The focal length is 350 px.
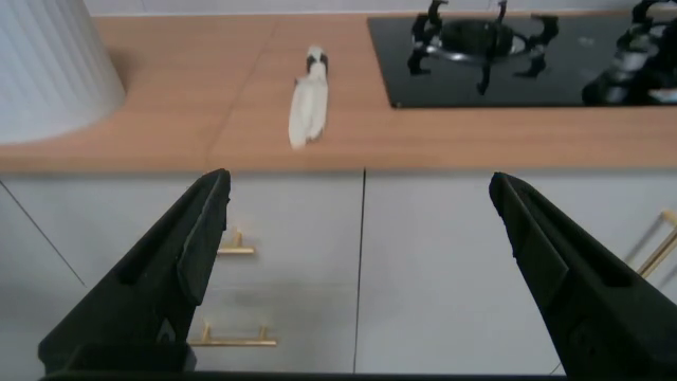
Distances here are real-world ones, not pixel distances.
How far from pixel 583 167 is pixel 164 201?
1.520 ft

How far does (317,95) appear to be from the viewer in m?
0.409

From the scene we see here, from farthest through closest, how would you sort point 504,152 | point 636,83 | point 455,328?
point 455,328 → point 636,83 → point 504,152

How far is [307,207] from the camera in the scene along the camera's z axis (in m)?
0.414

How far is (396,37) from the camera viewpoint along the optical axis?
62.0 cm

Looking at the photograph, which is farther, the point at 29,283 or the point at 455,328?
the point at 455,328

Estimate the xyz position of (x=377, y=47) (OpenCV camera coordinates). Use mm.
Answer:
(68, -242, 579)

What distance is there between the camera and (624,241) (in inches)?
18.94

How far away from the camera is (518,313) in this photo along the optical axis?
0.643 metres

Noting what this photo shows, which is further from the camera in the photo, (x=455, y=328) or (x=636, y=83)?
(x=455, y=328)

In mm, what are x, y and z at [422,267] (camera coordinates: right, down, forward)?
(128, 114, 513)

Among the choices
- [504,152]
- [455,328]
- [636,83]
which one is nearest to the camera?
[504,152]

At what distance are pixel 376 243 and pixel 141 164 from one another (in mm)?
295

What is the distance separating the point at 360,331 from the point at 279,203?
14.28 inches

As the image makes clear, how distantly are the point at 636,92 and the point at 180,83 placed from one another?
1.999 feet

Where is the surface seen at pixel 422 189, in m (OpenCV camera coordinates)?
(0.098, -0.001, 0.396)

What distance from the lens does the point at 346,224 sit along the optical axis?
17.25 inches

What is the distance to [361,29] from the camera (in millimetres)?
684

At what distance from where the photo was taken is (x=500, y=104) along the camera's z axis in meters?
0.418

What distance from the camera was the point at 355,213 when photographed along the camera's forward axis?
0.423m

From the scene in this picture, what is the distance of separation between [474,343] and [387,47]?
619 mm

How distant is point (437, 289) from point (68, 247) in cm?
53.2

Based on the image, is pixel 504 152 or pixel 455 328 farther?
pixel 455 328
